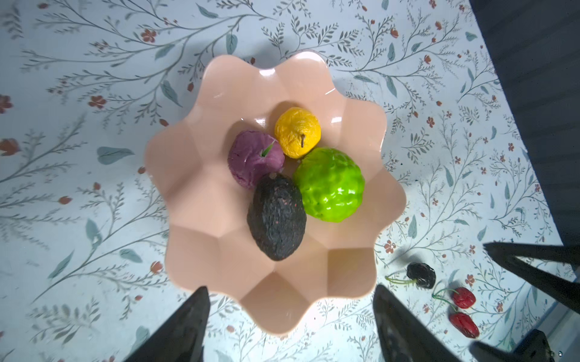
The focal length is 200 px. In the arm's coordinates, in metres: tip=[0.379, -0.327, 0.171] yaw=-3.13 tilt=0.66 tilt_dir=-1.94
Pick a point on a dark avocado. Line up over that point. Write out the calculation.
Dark avocado: at (277, 216)
Spot straight below the gripper: (254, 249)
Offset right in the picture ≈ 0.013 m
Offset up in the picture ≈ 0.034 m
Picture right, in the arm's axes = (cos(yaw), sin(yaw)) = (cos(-3.13), sin(-3.13)) = (-1.000, -0.012)
Picture up, in the arm's axes = (-sin(yaw), cos(yaw)) = (0.012, -1.000)
Move = offset right × picture right + offset up × picture up = 0.013 × (-1.000, -0.012) + 0.034 × (0.012, -1.000) = (-0.013, -0.034) m
New position = tip + move = (0.379, -0.327) + (-0.013, -0.034) = (0.366, -0.361) m
Length of the move = √((-0.013)² + (-0.034)²) = 0.036 m
Already lined up (within 0.02 m)? 0.036 ≥ 0.02, so no
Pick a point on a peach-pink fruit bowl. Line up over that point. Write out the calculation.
Peach-pink fruit bowl: at (194, 175)
Spot straight below the gripper: (254, 249)
Offset right in the picture ≈ -0.061 m
Offset up in the picture ≈ 0.071 m
Picture right, in the arm's axes = (cos(yaw), sin(yaw)) = (cos(-3.13), sin(-3.13)) = (-1.000, -0.012)
Picture up, in the arm's axes = (-sin(yaw), cos(yaw)) = (0.012, -1.000)
Move = offset right × picture right + offset up × picture up = -0.061 × (-1.000, -0.012) + 0.071 × (0.012, -1.000) = (0.062, -0.070) m
New position = tip + move = (0.379, -0.327) + (0.062, -0.070) = (0.441, -0.397) m
Length of the move = √(0.062² + (-0.070)²) = 0.094 m
Already lined up (within 0.02 m)? 0.094 ≥ 0.02, so no
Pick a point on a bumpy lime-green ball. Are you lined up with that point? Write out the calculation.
Bumpy lime-green ball: at (329, 184)
Spot straight below the gripper: (254, 249)
Offset right in the picture ≈ 0.062 m
Offset up in the picture ≈ 0.060 m
Picture right, in the arm's axes = (cos(yaw), sin(yaw)) = (cos(-3.13), sin(-3.13)) = (-1.000, -0.012)
Picture up, in the arm's axes = (-sin(yaw), cos(yaw)) = (0.012, -1.000)
Move = offset right × picture right + offset up × picture up = 0.062 × (-1.000, -0.012) + 0.060 × (0.012, -1.000) = (-0.061, -0.061) m
New position = tip + move = (0.379, -0.327) + (-0.061, -0.061) = (0.318, -0.388) m
Length of the move = √((-0.061)² + (-0.061)²) = 0.086 m
Lined up (within 0.02 m)? 0.086 ≥ 0.02, so no
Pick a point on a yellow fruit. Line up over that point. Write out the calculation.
Yellow fruit: at (298, 132)
Spot straight below the gripper: (254, 249)
Offset right in the picture ≈ 0.036 m
Offset up in the picture ≈ 0.112 m
Picture right, in the arm's axes = (cos(yaw), sin(yaw)) = (cos(-3.13), sin(-3.13)) = (-1.000, -0.012)
Picture up, in the arm's axes = (-sin(yaw), cos(yaw)) = (0.012, -1.000)
Move = offset right × picture right + offset up × picture up = 0.036 × (-1.000, -0.012) + 0.112 × (0.012, -1.000) = (-0.035, -0.112) m
New position = tip + move = (0.379, -0.327) + (-0.035, -0.112) = (0.344, -0.439) m
Length of the move = √((-0.035)² + (-0.112)²) = 0.117 m
Already lined up (within 0.02 m)? 0.117 ≥ 0.02, so no
